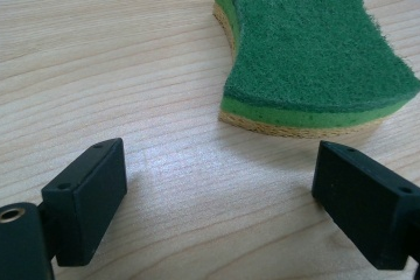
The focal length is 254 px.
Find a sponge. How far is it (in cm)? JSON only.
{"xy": [309, 64], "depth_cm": 10.1}
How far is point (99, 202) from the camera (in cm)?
7.2
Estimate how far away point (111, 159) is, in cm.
7.8
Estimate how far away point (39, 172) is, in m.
0.11
